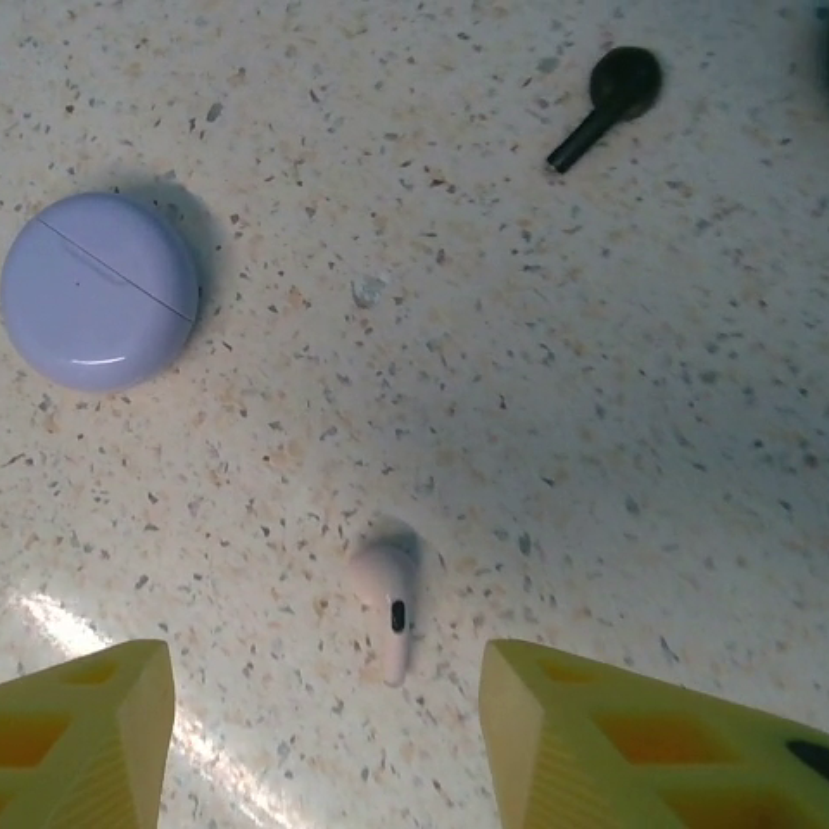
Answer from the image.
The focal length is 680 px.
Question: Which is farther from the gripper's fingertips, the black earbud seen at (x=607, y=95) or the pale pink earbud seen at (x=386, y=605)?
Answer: black earbud

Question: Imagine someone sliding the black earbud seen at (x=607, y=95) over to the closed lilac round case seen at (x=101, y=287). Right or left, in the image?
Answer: left

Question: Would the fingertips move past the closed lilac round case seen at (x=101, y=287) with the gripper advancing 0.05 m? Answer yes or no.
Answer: No.

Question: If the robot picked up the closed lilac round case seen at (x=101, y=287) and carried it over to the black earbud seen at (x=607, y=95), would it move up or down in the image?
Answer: up

